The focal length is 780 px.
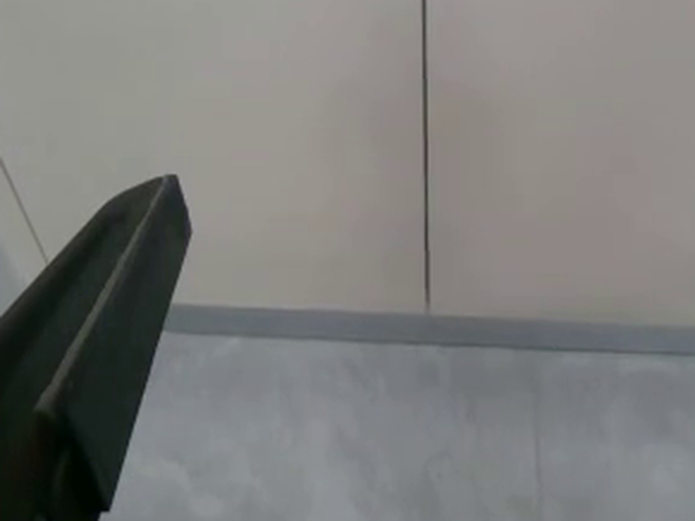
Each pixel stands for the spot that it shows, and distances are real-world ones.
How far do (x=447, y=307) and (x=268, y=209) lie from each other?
0.230 m

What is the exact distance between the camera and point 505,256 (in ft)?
2.620

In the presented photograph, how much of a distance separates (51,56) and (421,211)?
1.175 feet

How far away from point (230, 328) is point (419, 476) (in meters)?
0.313

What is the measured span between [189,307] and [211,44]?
41.4cm

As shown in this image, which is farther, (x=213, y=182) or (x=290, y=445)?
(x=290, y=445)

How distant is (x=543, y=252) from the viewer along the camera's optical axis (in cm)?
78.6

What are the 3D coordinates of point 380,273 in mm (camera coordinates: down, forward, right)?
(13, 838, 37)

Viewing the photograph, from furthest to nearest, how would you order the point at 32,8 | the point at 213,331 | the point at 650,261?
the point at 213,331
the point at 650,261
the point at 32,8

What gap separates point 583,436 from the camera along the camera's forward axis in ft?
2.863

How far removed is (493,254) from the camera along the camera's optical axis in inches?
31.40

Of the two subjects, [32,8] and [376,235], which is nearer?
[32,8]

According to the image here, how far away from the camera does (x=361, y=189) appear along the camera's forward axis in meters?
0.753

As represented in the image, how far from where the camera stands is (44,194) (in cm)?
80.3

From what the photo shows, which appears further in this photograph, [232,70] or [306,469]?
[306,469]

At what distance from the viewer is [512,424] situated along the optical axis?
897 millimetres

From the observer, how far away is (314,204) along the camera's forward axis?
2.543 feet

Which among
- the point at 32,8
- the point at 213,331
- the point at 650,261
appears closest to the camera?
the point at 32,8

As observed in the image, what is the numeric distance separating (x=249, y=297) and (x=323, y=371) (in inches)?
6.27

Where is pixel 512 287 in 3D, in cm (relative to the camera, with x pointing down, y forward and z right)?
(2.9, 83.1, 17.8)

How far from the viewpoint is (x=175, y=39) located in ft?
2.157

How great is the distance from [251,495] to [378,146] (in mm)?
412

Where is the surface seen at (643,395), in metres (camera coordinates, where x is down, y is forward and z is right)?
(0.159, 0.900, 0.350)
